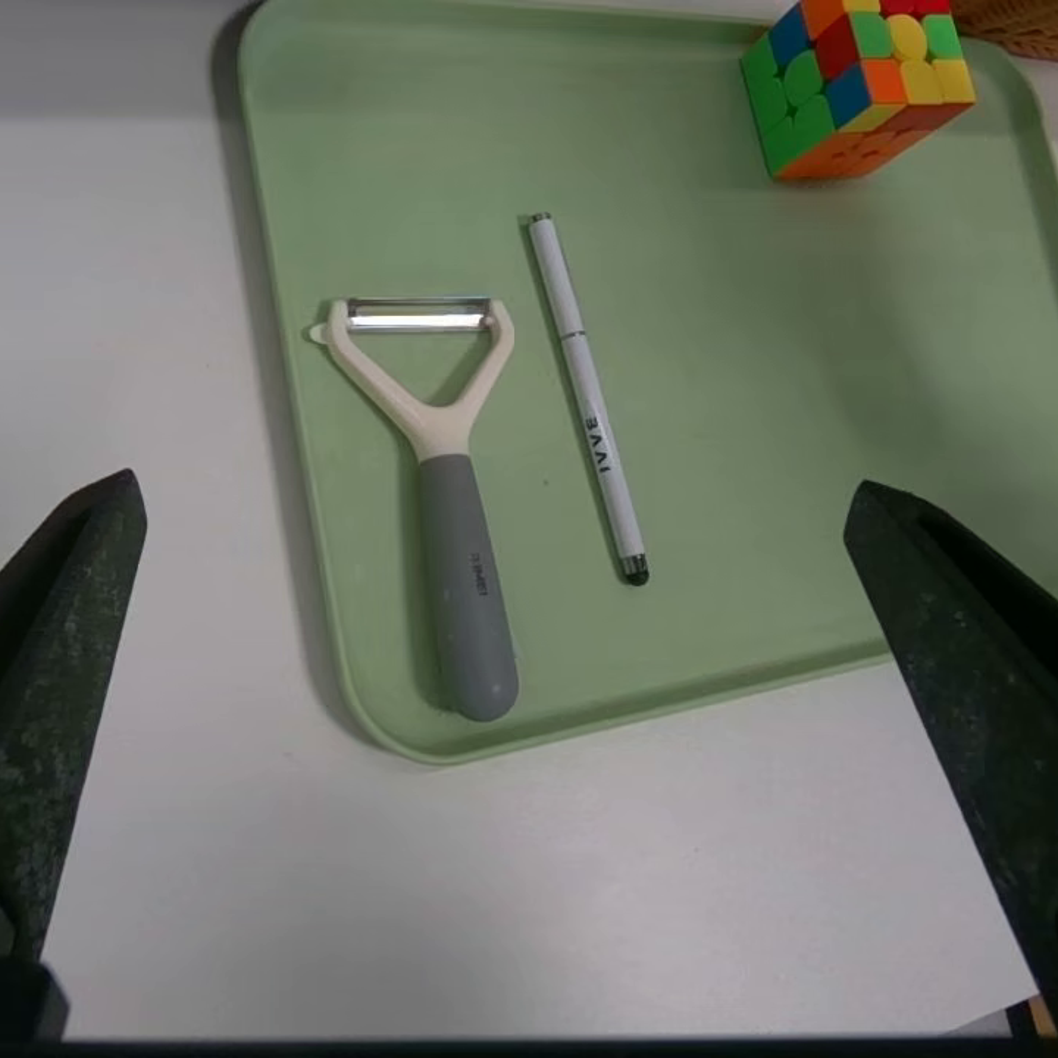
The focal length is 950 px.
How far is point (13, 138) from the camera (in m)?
0.299
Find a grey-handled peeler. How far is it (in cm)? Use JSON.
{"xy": [435, 469], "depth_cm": 30.7}
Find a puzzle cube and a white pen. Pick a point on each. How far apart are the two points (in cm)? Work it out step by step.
Puzzle cube: at (853, 80), depth ≈ 34.9 cm
White pen: at (587, 396), depth ≈ 33.9 cm
Difference in the image plane ≈ 15.7 cm
Depth difference = 34.9 - 33.9 = 1.0 cm
Distance = √(difference in the image plane² + depth difference²) = √(15.7² + 1.0²) = 15.7 cm
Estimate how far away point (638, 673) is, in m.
0.333
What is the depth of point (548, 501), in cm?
33.4
